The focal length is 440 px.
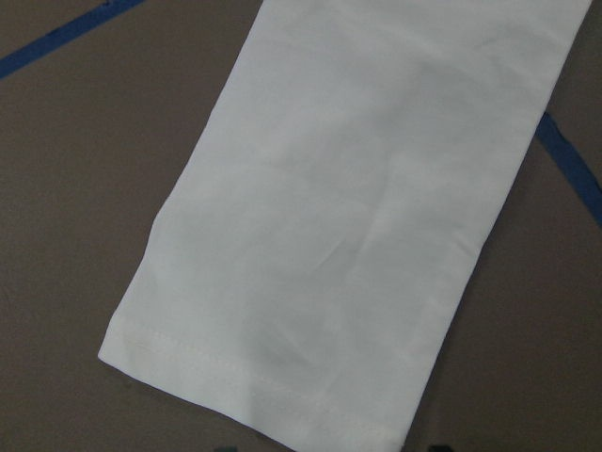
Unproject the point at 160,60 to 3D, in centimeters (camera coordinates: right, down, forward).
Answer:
(-6.4, -7.6, 19.8)

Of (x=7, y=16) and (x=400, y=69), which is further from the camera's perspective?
(x=7, y=16)

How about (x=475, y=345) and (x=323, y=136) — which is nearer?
(x=475, y=345)

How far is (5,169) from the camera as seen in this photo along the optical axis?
7.68 inches

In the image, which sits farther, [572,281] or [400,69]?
[400,69]

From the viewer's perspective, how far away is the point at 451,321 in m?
0.165

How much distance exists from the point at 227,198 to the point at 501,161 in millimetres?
112

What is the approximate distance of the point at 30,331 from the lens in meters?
0.181

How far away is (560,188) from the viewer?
171 millimetres

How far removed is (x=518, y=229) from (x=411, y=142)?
0.054 metres

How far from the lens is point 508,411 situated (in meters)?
0.157

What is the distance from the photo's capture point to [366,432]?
16.1cm

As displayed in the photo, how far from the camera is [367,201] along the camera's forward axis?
0.178 m

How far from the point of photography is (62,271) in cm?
18.4

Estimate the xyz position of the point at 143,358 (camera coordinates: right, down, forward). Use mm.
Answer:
(-63, 52, 174)

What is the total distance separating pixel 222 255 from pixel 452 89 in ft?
0.384

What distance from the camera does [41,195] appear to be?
19.1 cm

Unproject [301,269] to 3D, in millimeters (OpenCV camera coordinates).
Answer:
(0, 16, 175)

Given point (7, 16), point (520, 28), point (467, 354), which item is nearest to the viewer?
point (467, 354)

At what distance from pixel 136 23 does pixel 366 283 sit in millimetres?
158

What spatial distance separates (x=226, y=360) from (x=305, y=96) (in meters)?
0.114

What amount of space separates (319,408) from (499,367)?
68mm

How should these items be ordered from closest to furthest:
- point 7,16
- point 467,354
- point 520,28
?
point 467,354 < point 520,28 < point 7,16
